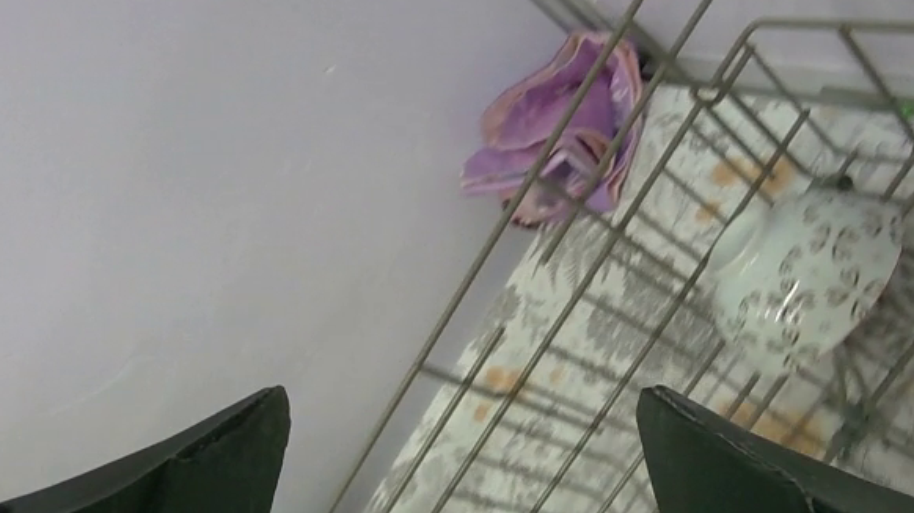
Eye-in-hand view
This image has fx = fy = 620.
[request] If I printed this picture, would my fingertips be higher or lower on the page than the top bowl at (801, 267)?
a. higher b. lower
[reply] b.
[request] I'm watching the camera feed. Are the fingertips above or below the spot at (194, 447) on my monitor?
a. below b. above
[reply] b.
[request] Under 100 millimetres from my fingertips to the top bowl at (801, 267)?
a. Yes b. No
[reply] b.
